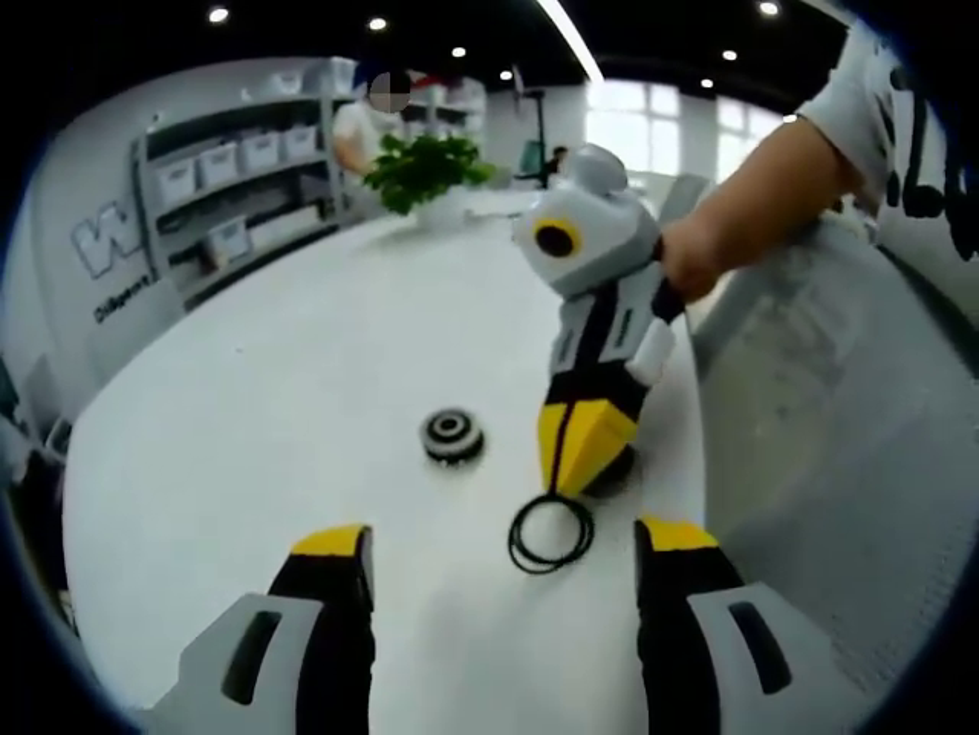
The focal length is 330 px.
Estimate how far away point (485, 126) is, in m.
3.554
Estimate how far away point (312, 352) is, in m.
0.351
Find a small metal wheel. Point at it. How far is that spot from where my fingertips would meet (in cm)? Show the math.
Where the fingertips would meet: at (507, 528), depth ≈ 11.6 cm
Small metal wheel: at (450, 432), depth ≈ 21.1 cm
Forward = object depth - fingertip depth = 21.1 - 11.6 = 9.5 cm
Right of the fingertips ≈ -3.5 cm
Down from the fingertips ≈ -2.2 cm
Straight-line distance = √(forward² + right² + down²) = √(9.5² + (-3.5)² + (-2.2)²) = 10.4 cm
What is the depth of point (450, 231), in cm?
81.1
